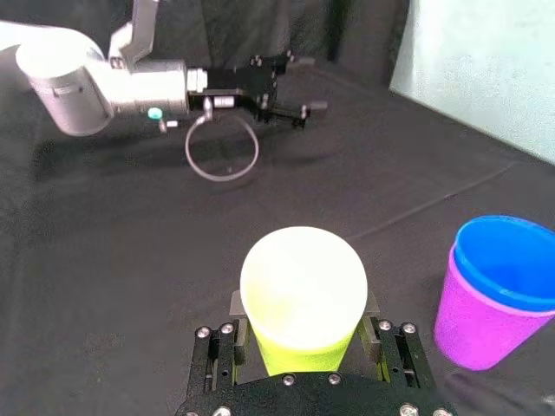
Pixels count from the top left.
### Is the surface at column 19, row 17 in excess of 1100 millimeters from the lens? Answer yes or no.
no

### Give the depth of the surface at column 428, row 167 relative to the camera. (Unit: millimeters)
428 millimeters

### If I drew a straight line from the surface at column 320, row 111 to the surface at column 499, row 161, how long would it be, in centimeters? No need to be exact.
25 centimeters

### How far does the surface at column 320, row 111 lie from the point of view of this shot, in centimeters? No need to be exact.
37 centimeters

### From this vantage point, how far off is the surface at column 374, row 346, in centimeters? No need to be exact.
15 centimeters

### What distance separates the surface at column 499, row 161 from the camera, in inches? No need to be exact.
17 inches

